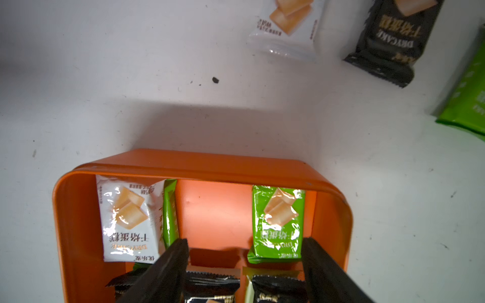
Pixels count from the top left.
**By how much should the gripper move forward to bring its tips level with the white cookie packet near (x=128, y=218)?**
3.3 cm

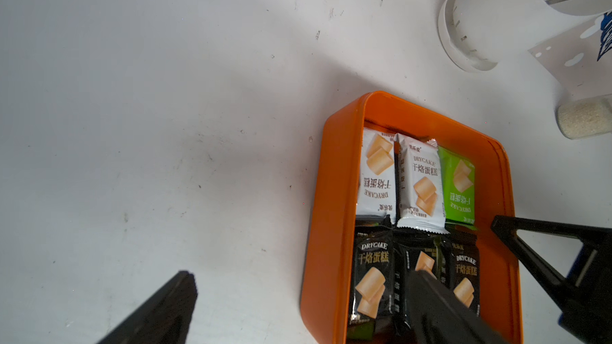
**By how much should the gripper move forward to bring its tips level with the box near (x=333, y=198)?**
7.5 cm

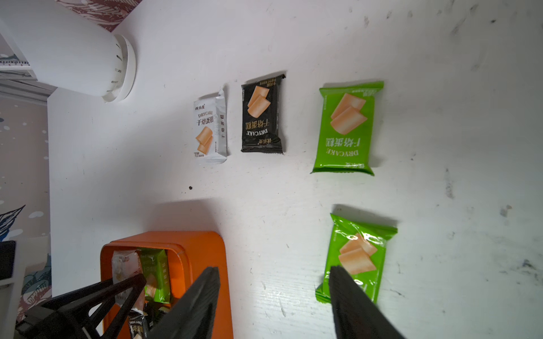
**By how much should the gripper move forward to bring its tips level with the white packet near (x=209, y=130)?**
17.2 cm

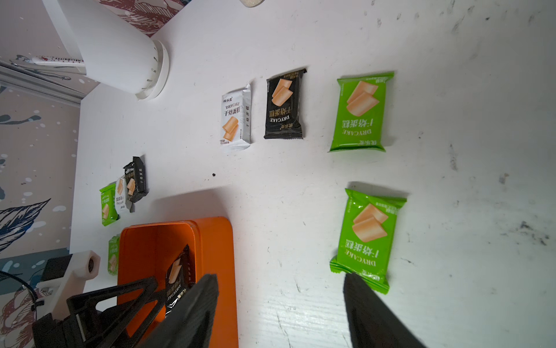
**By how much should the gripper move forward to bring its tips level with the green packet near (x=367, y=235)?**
7.4 cm

